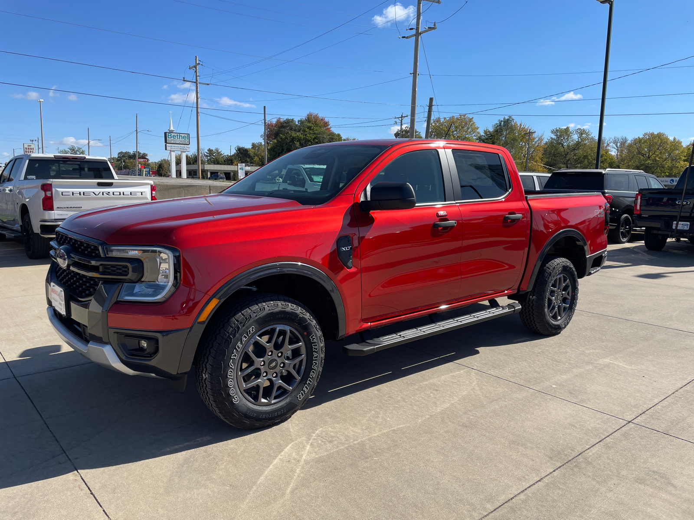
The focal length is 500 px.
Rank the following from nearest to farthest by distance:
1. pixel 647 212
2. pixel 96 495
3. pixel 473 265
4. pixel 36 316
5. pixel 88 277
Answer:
1. pixel 96 495
2. pixel 88 277
3. pixel 473 265
4. pixel 36 316
5. pixel 647 212

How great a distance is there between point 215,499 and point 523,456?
1.76 m

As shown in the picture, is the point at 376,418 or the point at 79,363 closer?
the point at 376,418

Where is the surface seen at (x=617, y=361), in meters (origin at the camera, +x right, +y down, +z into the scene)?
(2.48, 0.93, 4.59)

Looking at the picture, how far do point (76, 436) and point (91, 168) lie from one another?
879cm

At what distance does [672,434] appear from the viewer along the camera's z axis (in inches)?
127

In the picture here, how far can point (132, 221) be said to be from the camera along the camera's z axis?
3.02 metres

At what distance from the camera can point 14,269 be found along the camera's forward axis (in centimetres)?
830

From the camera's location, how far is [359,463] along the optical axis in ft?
9.43

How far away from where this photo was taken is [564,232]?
17.0 ft

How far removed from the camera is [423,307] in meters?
4.01

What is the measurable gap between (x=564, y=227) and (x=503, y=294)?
42.4 inches

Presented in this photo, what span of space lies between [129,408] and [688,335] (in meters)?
5.55

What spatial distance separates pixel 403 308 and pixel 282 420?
1.23 metres

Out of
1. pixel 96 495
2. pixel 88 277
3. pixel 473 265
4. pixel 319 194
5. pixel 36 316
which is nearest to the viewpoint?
pixel 96 495

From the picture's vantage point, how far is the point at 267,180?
4289 mm

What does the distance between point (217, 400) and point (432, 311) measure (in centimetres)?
189

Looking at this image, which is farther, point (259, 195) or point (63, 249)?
point (259, 195)

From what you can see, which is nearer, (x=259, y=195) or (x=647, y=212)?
(x=259, y=195)

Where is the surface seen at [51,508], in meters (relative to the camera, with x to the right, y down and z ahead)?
(-1.43, 1.20, 2.43)

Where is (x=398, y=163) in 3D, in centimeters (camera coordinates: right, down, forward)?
(41, -76, 395)

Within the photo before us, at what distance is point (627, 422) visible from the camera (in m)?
3.41

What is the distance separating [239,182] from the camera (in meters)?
4.79
